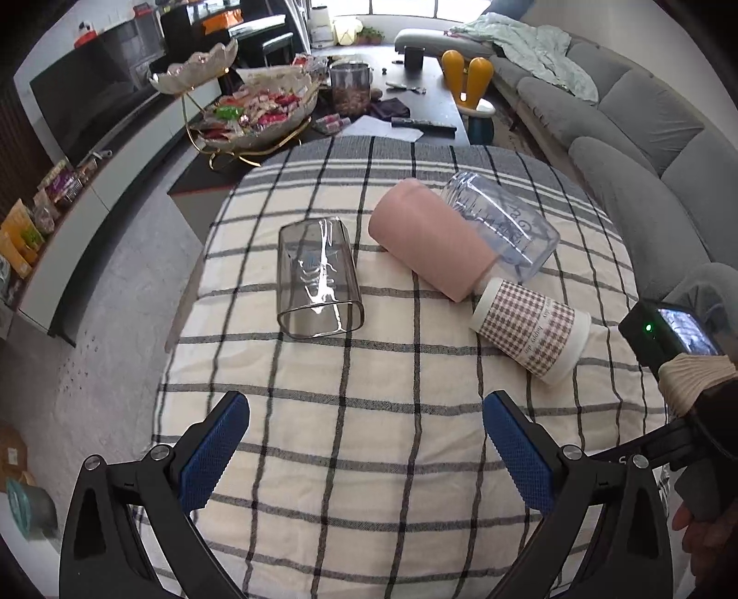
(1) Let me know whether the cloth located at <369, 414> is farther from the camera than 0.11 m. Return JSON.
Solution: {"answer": true}
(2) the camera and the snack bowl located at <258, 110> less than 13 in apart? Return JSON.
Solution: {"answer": false}
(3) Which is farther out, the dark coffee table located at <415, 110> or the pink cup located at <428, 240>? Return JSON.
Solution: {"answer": "dark coffee table"}
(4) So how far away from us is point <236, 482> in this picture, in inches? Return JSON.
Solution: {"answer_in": 7.5}
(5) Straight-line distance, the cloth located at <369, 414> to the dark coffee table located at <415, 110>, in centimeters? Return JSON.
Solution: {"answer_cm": 76.0}
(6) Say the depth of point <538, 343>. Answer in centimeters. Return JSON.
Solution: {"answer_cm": 18.6}
